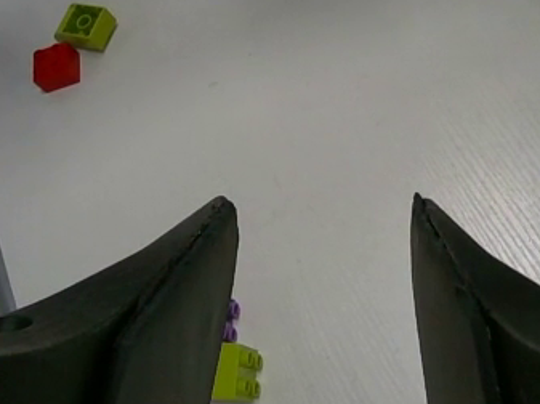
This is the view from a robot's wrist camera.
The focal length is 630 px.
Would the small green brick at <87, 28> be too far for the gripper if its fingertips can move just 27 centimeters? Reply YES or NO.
YES

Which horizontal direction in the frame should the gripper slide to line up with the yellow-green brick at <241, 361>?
left

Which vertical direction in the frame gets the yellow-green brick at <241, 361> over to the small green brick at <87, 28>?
up

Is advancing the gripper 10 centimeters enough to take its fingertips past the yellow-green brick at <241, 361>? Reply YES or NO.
YES

